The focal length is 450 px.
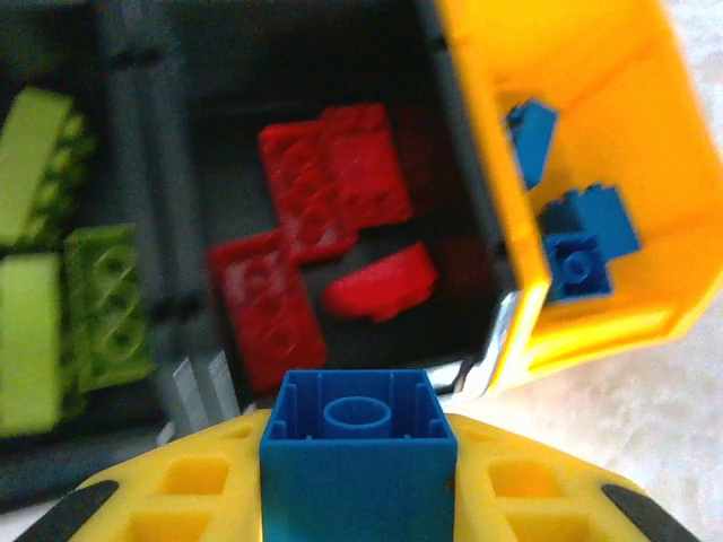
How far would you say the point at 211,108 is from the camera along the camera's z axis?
0.23 meters

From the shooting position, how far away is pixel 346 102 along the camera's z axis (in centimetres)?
24.1

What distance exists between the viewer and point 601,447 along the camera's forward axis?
244 mm

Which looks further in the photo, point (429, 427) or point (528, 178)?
point (528, 178)

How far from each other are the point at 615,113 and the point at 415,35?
0.419 feet

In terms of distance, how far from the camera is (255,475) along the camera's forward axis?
0.221 ft

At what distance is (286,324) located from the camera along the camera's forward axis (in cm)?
19.7

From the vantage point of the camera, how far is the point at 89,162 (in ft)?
0.69

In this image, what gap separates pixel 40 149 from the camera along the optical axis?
0.18 m

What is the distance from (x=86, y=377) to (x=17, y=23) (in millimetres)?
133

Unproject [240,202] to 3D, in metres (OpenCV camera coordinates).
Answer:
(-0.058, -0.036, 0.225)

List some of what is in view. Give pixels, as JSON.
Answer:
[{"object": "blue brick", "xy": [359, 435]}]

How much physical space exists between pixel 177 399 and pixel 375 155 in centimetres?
14.6

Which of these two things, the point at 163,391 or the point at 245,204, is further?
the point at 245,204

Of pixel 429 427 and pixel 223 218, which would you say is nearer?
pixel 429 427

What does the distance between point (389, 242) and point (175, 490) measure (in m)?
0.18

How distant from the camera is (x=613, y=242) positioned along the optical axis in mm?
232

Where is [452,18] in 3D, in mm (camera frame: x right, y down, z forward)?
(41, -107, 183)
